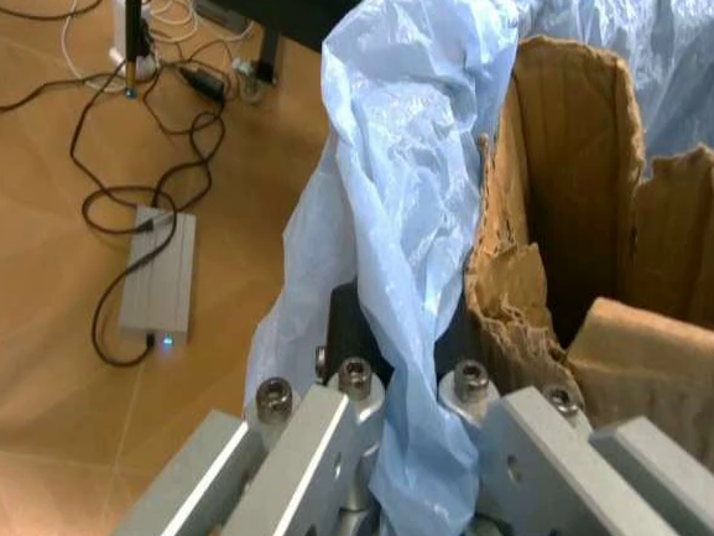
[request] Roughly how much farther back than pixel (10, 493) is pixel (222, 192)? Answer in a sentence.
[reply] How much farther pixel (222, 192) is than pixel (10, 493) from the camera: 0.457 m.
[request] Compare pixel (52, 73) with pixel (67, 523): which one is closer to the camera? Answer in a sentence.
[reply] In the depth comparison of pixel (52, 73) and pixel (67, 523), the closer one is pixel (67, 523).
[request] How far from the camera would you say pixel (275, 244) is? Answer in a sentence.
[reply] In this image, the depth of pixel (275, 244) is roughly 1.108 m.
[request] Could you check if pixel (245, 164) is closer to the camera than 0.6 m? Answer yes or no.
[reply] No.
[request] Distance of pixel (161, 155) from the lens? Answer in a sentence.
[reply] The depth of pixel (161, 155) is 1.095 m.
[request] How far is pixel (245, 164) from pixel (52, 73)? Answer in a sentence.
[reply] Taking depth into account, pixel (245, 164) and pixel (52, 73) are 0.523 m apart.
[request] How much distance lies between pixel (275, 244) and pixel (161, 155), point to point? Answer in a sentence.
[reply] The estimated distance from pixel (161, 155) to pixel (275, 244) is 0.359 m.
